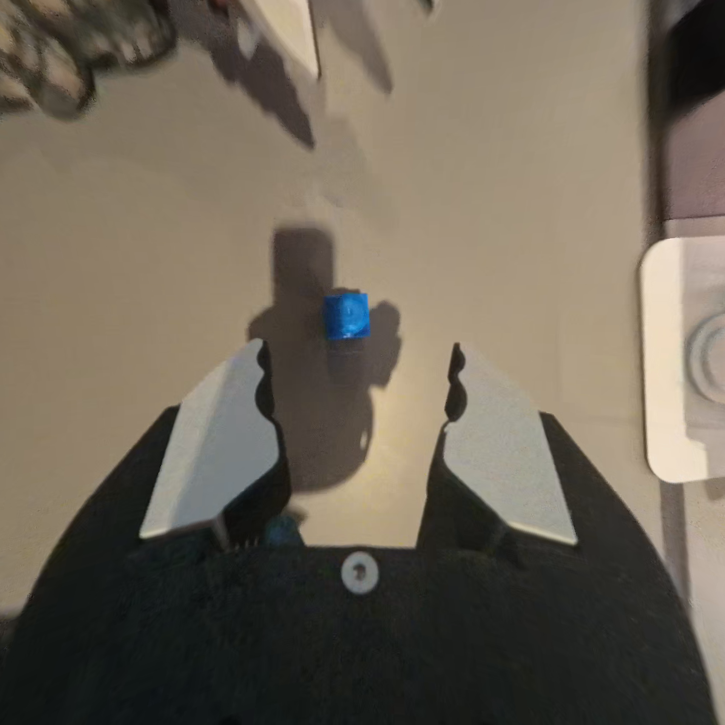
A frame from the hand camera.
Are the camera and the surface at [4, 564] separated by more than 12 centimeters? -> Yes
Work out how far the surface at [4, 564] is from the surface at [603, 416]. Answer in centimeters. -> 51.5
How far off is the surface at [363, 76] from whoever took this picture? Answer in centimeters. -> 24.4
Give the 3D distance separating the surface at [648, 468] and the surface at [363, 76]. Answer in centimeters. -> 42.9
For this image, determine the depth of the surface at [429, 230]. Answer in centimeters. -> 25.8
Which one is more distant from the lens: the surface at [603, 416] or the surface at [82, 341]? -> surface at [603, 416]
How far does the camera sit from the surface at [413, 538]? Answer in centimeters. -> 26.9
